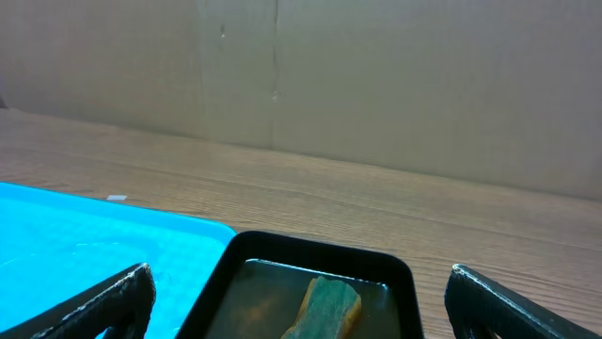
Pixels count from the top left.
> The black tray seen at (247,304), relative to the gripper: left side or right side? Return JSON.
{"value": "left"}
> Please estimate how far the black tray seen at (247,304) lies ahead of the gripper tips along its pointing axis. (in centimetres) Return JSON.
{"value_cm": 14.1}
